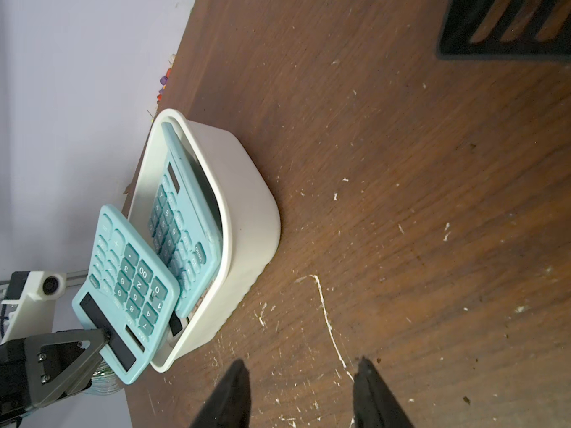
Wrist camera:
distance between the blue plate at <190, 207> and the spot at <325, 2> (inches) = Not in this picture
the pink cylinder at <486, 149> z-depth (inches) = Not in this picture
